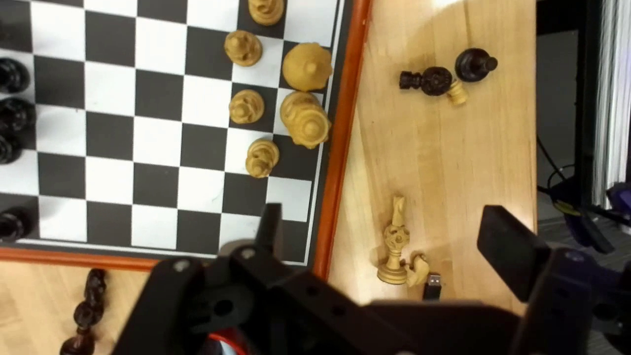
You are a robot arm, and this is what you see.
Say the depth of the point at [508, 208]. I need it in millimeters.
383 mm.
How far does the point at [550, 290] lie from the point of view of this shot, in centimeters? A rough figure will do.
9 cm.
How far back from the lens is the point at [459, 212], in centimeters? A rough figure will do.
38 cm.
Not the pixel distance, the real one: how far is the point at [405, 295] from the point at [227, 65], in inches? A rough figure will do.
12 in.
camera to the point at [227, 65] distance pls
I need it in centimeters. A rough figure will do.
31 cm.
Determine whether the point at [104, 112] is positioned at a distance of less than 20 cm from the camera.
No.
